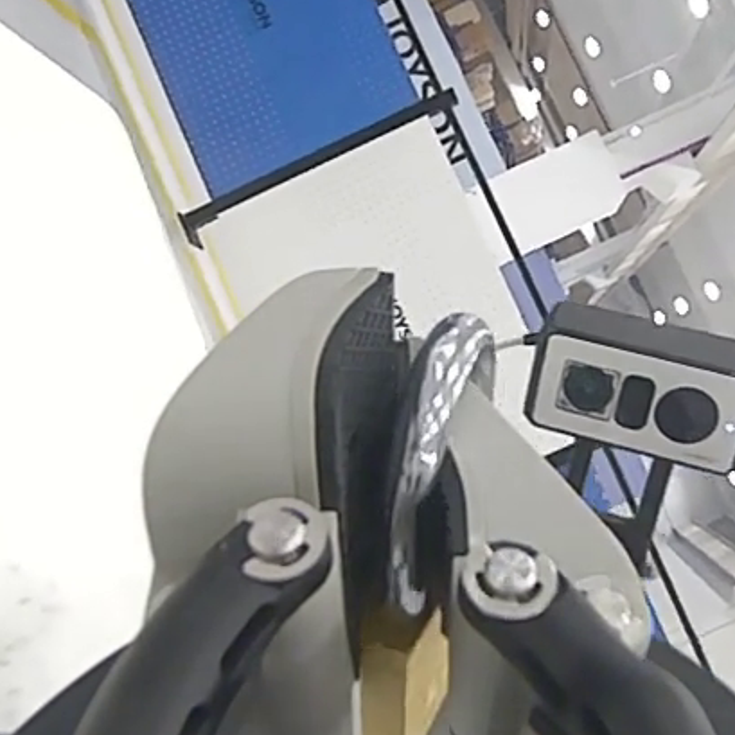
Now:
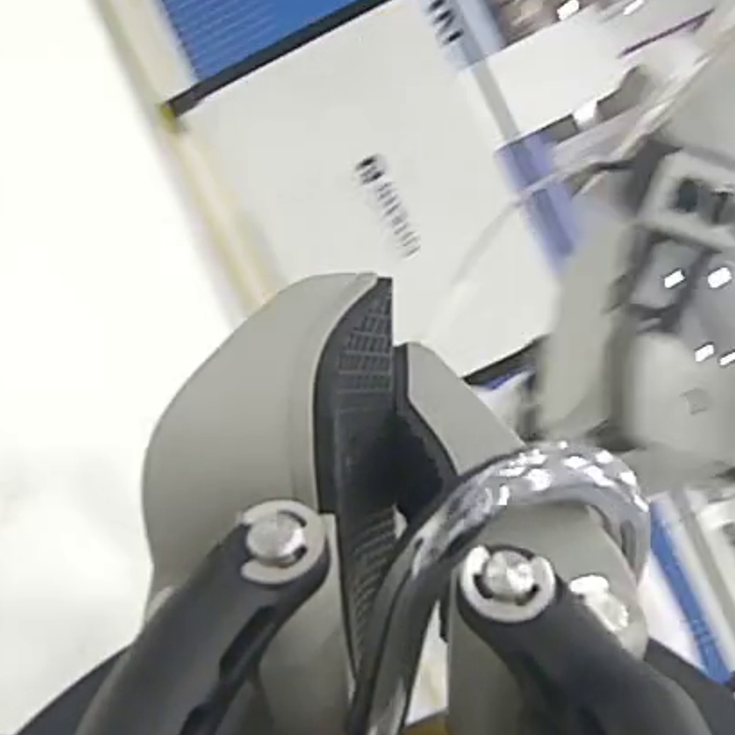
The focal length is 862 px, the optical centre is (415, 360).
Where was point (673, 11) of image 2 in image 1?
[671, 137]
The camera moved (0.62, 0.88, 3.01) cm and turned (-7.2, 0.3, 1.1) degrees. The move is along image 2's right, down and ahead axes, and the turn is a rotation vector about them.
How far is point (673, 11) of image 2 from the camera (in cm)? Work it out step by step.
Same point in image 1: (671, 137)
Lens distortion: small
Corrected for the turn = (671, 137) rotated by (7.2, -0.3, -1.1) degrees = (671, 12)
Shift in x = 671 - 673 = -2 px, too small to triangulate
Depth: about 598.2 cm
